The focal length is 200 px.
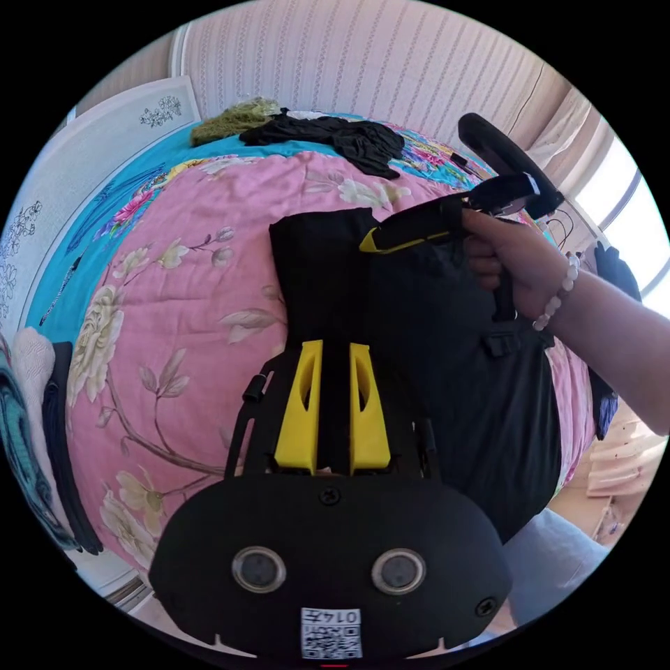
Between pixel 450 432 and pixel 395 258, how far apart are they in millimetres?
240

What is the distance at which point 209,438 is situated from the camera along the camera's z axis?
0.478 ft

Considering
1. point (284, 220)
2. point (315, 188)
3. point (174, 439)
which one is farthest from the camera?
point (315, 188)

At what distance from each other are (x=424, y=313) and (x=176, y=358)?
300 mm

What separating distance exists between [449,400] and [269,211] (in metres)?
0.368

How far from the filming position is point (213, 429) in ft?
0.490

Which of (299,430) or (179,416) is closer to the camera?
(299,430)

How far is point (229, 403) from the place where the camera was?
161mm

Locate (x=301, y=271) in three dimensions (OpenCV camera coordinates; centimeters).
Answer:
(-4.2, -8.1, 21.6)

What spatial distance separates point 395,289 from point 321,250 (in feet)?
0.349

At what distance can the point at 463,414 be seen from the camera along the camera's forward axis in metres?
0.198

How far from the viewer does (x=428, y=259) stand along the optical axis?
0.910 ft

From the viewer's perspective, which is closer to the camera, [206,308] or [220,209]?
[206,308]

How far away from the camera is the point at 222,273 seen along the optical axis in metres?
0.215

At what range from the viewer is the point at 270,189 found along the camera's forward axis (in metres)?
0.281

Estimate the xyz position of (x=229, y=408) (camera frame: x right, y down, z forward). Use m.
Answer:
(-0.100, 0.061, 0.159)

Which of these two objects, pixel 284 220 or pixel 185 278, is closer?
pixel 185 278

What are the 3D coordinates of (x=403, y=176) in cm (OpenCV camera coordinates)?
(16.9, -42.5, 37.9)

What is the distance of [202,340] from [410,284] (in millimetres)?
266

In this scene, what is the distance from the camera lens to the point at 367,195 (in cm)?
32.2

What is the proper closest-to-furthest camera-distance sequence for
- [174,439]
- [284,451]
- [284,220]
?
[284,451]
[174,439]
[284,220]

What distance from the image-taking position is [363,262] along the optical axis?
0.793 feet

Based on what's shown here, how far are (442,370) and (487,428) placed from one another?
10.8 cm
